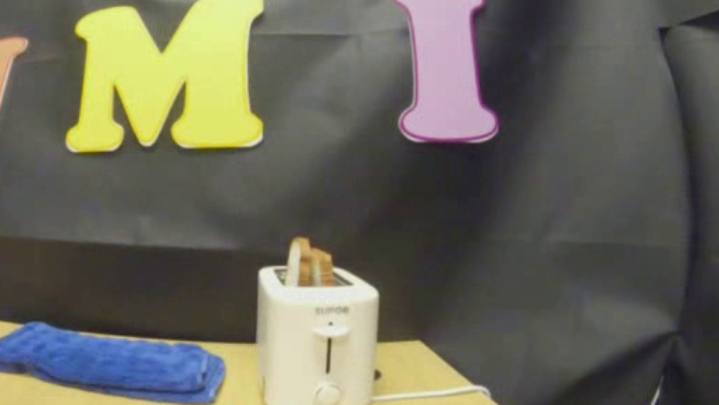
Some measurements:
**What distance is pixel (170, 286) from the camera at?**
~65.2 centimetres

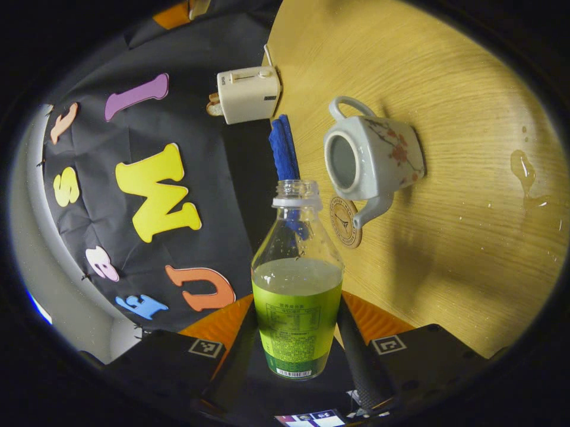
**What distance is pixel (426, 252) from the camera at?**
~13.7 centimetres

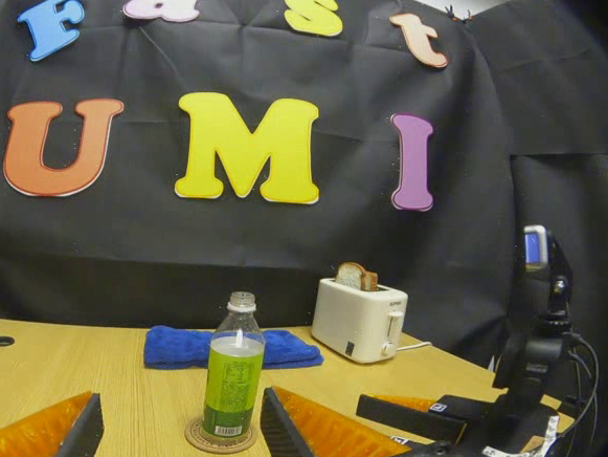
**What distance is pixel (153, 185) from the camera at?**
~66.9 centimetres

